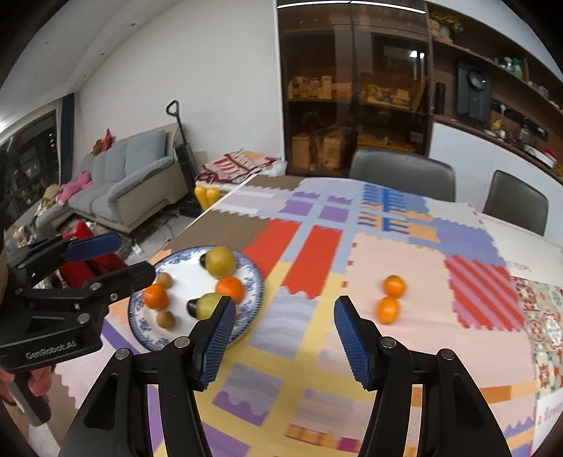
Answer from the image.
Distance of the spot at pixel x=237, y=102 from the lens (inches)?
56.1 in
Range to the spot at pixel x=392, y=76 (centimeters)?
87.0 cm
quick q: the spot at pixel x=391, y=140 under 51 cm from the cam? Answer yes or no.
no
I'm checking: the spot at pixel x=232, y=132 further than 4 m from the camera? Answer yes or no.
no
